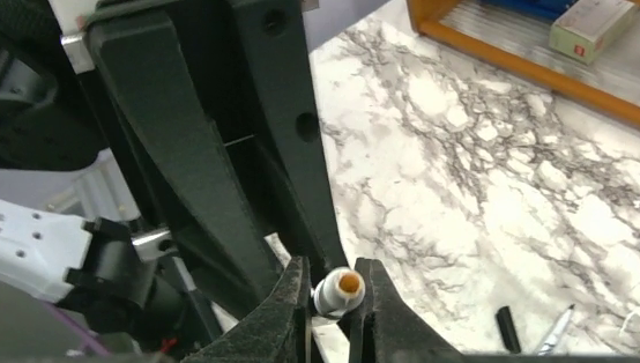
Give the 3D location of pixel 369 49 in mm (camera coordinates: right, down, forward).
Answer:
(70, -183, 702)

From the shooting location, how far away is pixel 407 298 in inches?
18.74

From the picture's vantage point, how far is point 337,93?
26.42 inches

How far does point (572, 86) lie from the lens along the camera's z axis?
1.737 feet

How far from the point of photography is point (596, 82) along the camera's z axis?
1.783ft

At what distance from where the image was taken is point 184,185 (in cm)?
14.7

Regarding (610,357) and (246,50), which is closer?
(610,357)

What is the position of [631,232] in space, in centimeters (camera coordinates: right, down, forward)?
(29.0, 4.8, 44.0)

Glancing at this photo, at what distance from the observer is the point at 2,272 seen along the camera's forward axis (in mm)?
404

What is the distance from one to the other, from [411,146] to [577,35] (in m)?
0.22

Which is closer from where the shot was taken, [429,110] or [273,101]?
[273,101]

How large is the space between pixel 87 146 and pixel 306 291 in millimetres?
192

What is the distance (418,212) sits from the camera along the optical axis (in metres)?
0.53

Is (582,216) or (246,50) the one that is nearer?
(246,50)

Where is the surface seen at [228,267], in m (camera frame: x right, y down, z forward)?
(-0.029, 0.028, 0.163)

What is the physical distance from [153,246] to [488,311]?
341 millimetres

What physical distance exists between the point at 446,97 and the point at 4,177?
0.57 m

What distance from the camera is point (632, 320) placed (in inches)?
15.64

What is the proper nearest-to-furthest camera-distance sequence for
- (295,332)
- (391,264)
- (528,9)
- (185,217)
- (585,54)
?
1. (295,332)
2. (185,217)
3. (391,264)
4. (585,54)
5. (528,9)

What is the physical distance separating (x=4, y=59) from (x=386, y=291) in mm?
233

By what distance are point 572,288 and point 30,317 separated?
59.8 centimetres

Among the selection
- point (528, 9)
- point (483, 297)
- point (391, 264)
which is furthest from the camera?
point (528, 9)

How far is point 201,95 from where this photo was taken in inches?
6.41
